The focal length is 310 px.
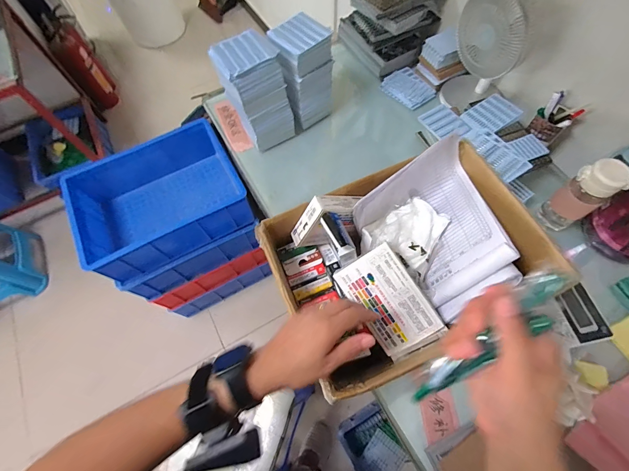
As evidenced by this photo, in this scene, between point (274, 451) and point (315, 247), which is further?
point (274, 451)

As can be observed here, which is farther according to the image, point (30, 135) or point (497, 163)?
point (30, 135)

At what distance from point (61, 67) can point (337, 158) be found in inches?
68.49

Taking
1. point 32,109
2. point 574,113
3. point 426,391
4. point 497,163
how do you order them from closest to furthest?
point 426,391, point 497,163, point 574,113, point 32,109

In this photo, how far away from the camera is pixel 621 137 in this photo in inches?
26.88

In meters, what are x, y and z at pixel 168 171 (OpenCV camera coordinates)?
(-0.524, -0.232, 1.098)

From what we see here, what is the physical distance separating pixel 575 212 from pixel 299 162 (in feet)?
2.19

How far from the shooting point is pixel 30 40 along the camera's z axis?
4.505 ft

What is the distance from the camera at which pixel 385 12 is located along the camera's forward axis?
0.84 m

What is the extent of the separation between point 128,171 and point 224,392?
0.96m

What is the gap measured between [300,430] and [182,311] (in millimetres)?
671

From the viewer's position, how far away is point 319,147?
2.929 ft

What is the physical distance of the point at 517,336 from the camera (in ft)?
0.76

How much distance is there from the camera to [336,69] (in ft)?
3.71

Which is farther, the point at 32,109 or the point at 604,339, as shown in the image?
the point at 32,109

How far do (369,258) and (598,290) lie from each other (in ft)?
1.98

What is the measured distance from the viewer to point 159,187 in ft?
3.50

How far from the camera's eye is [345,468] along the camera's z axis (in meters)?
1.10

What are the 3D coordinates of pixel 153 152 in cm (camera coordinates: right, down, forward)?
(-53.6, -27.7, 101.8)

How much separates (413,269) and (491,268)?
0.11m

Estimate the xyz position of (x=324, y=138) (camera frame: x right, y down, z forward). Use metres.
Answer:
(0.028, -0.282, 0.891)

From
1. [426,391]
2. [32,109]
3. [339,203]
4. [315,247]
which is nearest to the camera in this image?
[426,391]

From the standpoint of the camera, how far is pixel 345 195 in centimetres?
49.8
